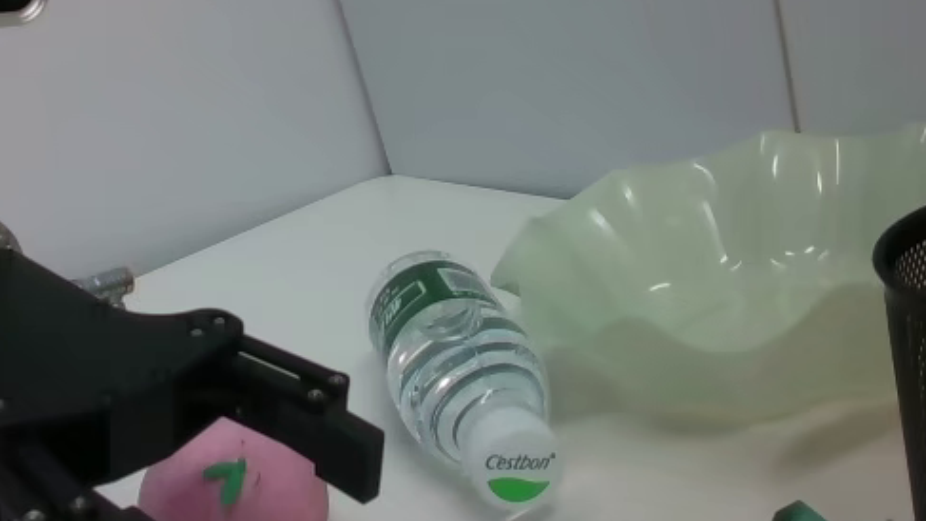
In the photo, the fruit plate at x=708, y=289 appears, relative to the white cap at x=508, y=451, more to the right.
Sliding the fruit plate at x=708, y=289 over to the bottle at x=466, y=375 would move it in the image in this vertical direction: down.
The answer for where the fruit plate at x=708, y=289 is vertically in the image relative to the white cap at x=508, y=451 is up.
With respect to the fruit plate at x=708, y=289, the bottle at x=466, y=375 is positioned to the left in the frame.
